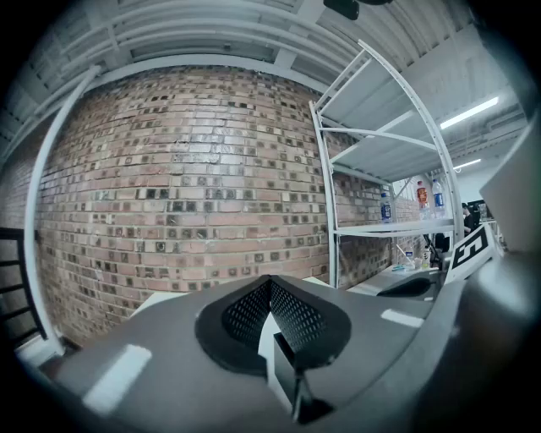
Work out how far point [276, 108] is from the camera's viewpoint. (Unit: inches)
Point [276, 108] is at a depth of 29.7 inches.

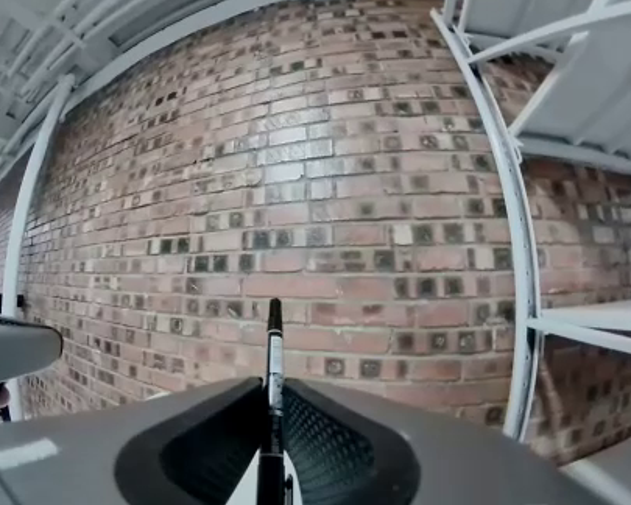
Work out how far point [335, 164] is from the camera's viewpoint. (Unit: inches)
Point [335, 164] is at a depth of 23.7 inches.

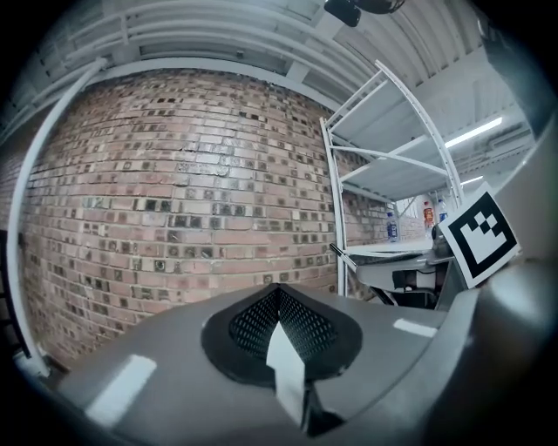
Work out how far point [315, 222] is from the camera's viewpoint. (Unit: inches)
Point [315, 222] is at a depth of 28.4 inches.

